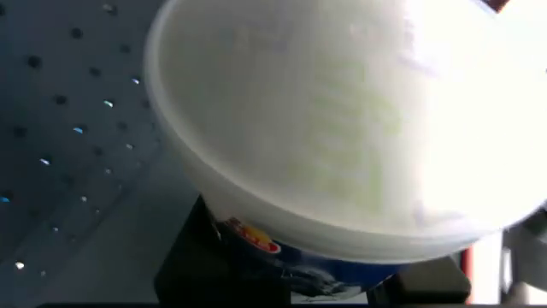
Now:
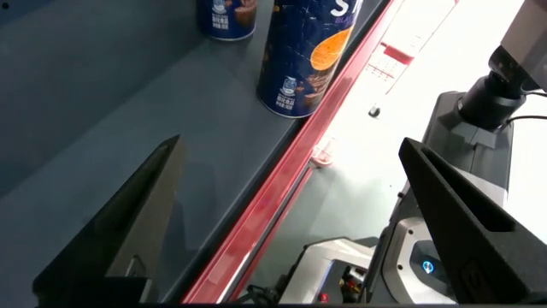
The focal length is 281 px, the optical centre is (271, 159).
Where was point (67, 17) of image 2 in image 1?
[90, 269]
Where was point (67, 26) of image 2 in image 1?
[93, 291]
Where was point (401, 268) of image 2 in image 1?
out of view
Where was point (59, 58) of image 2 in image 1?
out of view
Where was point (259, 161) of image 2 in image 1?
out of view
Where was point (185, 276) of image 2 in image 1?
out of view
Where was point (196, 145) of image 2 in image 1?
out of view
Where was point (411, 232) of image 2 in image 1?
out of view
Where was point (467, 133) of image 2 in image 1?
out of view
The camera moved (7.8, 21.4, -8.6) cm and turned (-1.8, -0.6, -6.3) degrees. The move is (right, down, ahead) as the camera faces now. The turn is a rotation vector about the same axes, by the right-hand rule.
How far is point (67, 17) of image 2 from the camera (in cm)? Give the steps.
Match in image 1: (90, 269)
Lens distortion: small
With the camera's turn undone = (90, 269) rotated by (1.8, 0.6, 6.3) degrees = (86, 238)
Disparity in y = 238 − 17 = 221 px
Pixels from centre = 238 − 159 = 79 px
Depth = (focal length × move down − pixels from centre × move ahead) / disparity = (281 × 21.4 − 79 × (-8.6)) / 221 = (6013.4 − (-679.4)) / 221 = 6692.8 / 221 = 30.3 cm
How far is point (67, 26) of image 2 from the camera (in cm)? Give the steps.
Match in image 1: (93, 291)
Lens distortion: small
With the camera's turn undone = (93, 291) rotated by (1.8, 0.6, 6.3) degrees = (87, 260)
Disparity in y = 260 − 26 = 234 px
Pixels from centre = 260 − 159 = 101 px
Depth = (focal length × move down − pixels from centre × move ahead) / disparity = (281 × 21.4 − 101 × (-8.6)) / 234 = (6013.4 − (-868.6)) / 234 = 6882 / 234 = 29.4 cm
